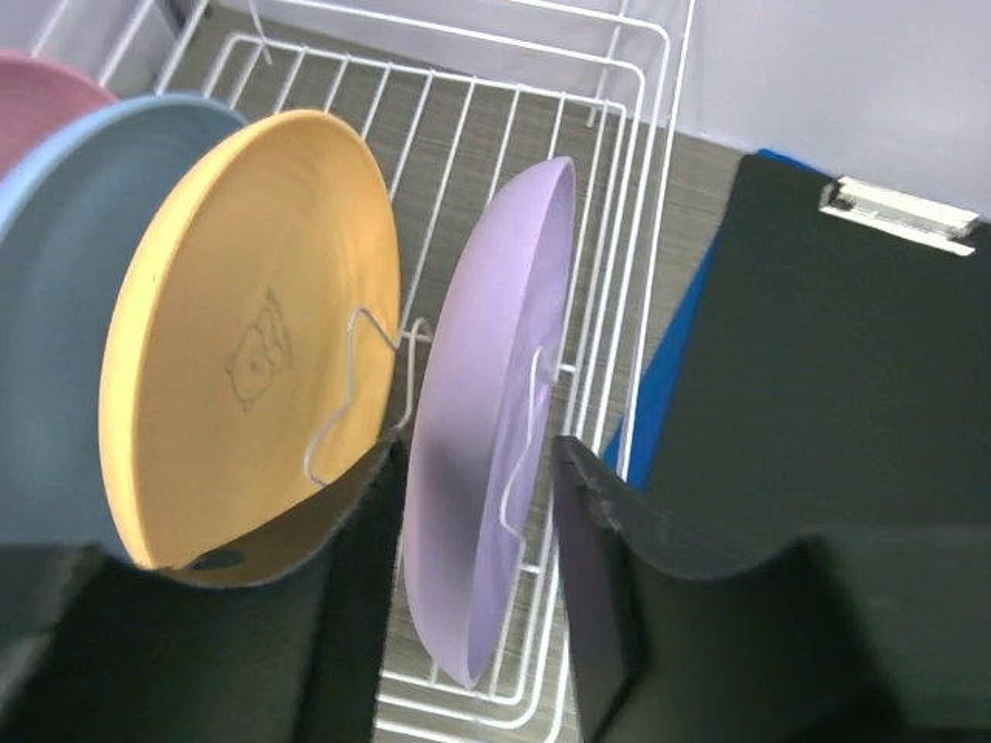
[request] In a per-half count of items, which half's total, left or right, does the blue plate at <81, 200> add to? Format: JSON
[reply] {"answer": "left"}
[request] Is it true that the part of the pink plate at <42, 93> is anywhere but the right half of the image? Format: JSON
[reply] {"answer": "yes"}
